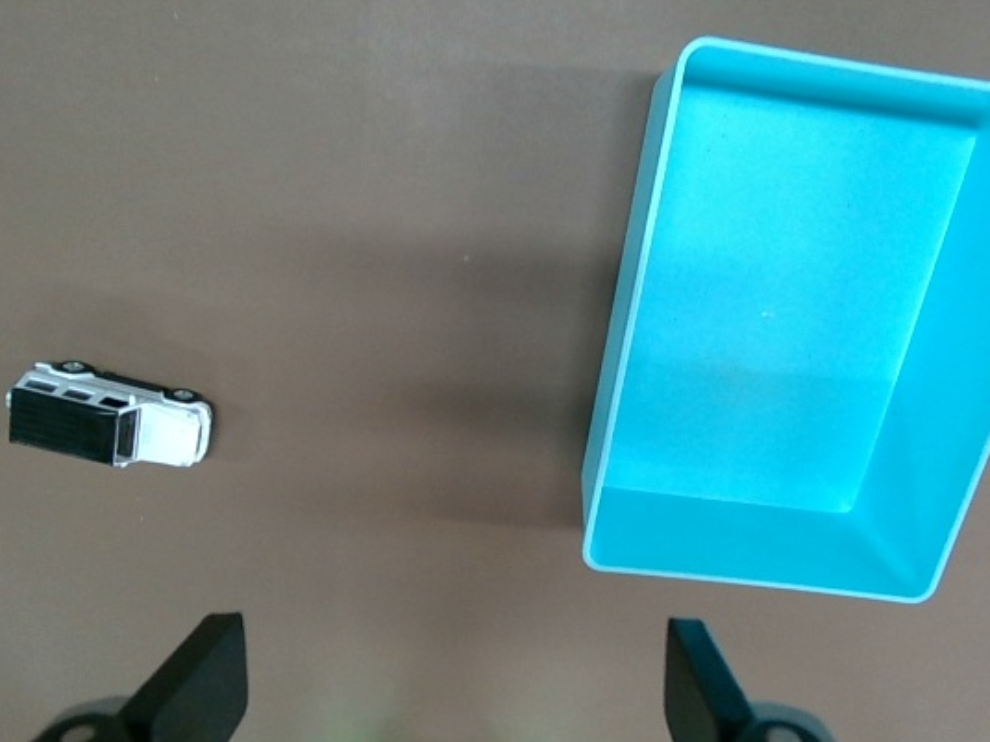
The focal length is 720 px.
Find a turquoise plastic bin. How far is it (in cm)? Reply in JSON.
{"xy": [852, 230], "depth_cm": 49.3}
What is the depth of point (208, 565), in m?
0.579
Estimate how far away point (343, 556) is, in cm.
57.6
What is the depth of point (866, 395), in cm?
53.5
